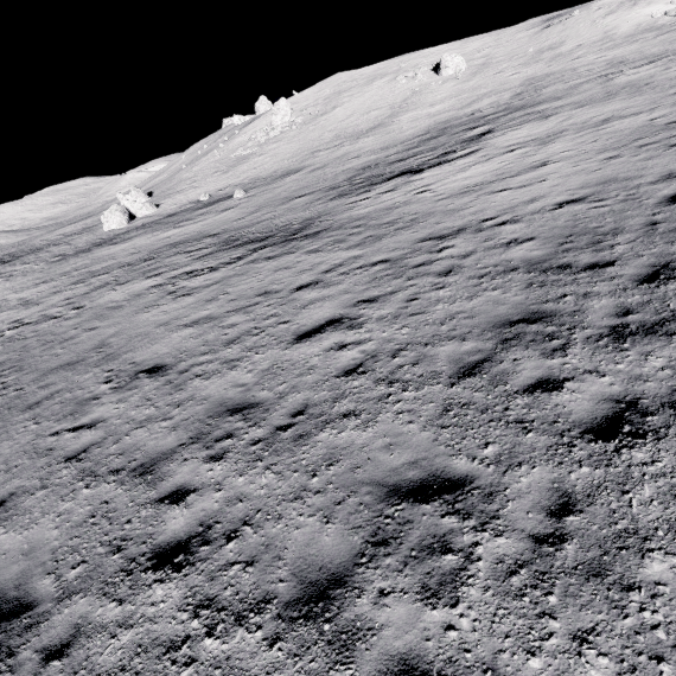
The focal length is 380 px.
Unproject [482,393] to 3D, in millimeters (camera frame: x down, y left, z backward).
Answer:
(846, -2213, -5814)

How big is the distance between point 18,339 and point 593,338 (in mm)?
20708

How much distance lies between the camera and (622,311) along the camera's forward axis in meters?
6.50

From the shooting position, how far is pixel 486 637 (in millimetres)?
3279

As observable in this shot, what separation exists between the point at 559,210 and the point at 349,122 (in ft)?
138

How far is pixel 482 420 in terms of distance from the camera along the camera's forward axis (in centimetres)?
536

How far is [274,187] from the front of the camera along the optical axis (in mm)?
32983

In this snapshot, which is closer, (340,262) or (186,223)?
(340,262)

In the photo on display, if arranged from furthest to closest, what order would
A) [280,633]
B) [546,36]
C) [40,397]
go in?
[546,36]
[40,397]
[280,633]

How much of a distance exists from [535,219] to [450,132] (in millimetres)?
22033

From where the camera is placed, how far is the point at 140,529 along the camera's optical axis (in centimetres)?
548

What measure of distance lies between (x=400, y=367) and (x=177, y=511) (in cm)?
430

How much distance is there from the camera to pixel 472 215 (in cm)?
1292

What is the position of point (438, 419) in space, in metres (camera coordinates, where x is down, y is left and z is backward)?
(1.21, -1.49, -5.62)

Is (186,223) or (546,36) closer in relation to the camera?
(186,223)

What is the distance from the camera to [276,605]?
4023 millimetres

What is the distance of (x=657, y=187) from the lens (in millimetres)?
10487

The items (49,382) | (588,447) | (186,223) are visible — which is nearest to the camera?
(588,447)

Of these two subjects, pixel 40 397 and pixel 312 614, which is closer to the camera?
pixel 312 614

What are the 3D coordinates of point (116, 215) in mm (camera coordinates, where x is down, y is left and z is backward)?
(-13215, 23802, -41043)

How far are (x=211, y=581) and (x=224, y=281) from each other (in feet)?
38.7

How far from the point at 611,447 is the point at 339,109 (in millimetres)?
56723

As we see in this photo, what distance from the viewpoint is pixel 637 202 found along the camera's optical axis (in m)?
10.1
